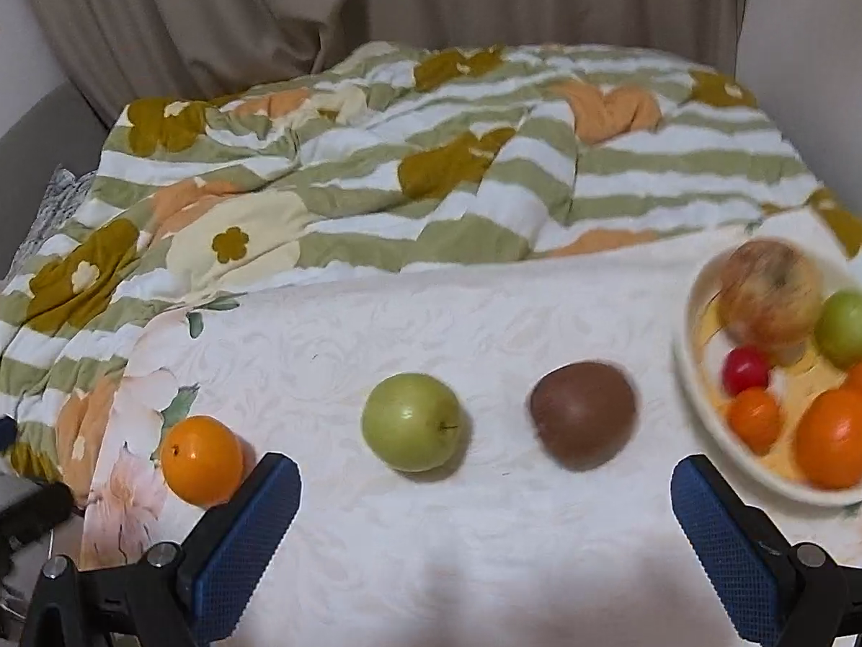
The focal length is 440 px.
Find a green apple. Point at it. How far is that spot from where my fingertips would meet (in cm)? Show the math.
Where the fingertips would meet: at (486, 457), depth ≈ 12.9 cm
Green apple: at (411, 416), depth ≈ 21.8 cm
Forward = object depth - fingertip depth = 21.8 - 12.9 = 8.9 cm
Right of the fingertips ≈ -3.7 cm
Down from the fingertips ≈ 0.4 cm
Total distance = sqrt(forward^2 + right^2 + down^2) = sqrt(8.9^2 + (-3.7)^2 + 0.4^2) = 9.6 cm
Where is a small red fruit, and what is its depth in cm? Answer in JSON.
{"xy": [743, 371], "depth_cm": 22.9}
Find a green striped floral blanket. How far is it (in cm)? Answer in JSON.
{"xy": [399, 159], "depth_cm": 69.2}
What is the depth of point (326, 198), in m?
0.668
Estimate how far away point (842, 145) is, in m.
0.662
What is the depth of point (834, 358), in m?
0.237
